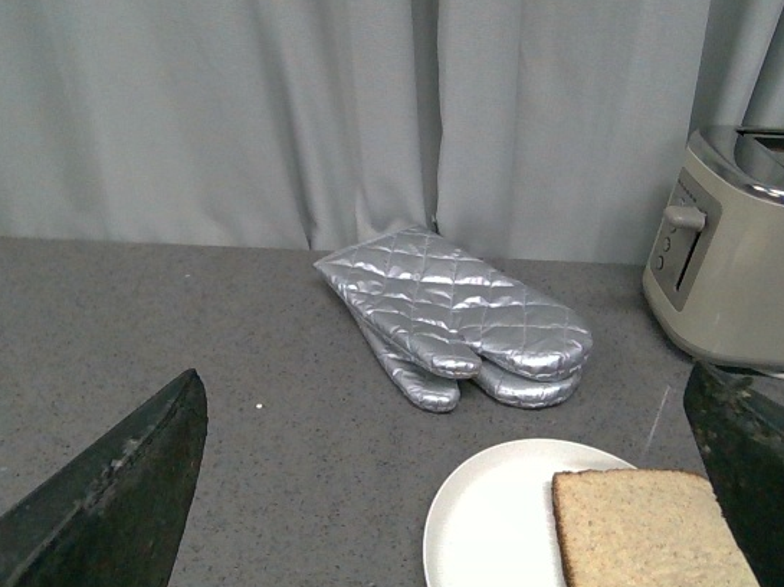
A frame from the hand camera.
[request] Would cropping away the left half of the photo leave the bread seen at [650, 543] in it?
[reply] yes
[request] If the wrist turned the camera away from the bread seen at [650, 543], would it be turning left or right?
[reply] left
